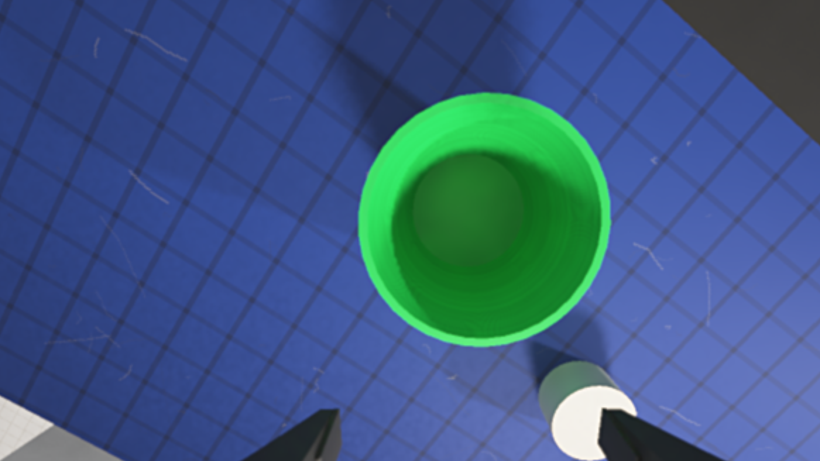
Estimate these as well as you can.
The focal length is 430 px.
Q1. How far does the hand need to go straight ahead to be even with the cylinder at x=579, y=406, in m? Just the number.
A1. 0.102

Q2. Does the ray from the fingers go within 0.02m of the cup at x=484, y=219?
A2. no

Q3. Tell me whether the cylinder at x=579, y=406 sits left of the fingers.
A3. no

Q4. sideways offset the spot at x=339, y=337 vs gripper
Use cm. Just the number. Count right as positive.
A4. -6.3

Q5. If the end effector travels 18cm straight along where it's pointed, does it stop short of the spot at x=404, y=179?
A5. no

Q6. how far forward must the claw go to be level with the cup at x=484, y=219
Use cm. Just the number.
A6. 13.0

